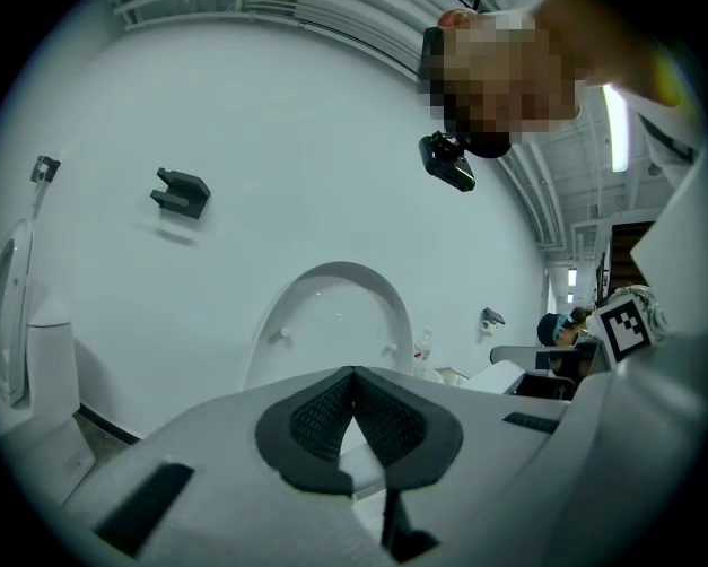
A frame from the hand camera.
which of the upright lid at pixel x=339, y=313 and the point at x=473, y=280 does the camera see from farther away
the point at x=473, y=280
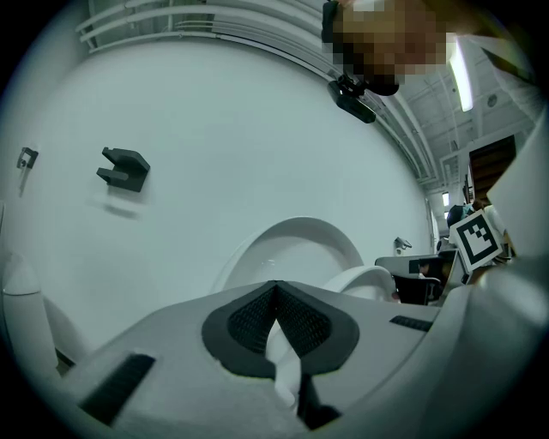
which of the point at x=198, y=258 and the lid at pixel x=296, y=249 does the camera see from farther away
the point at x=198, y=258
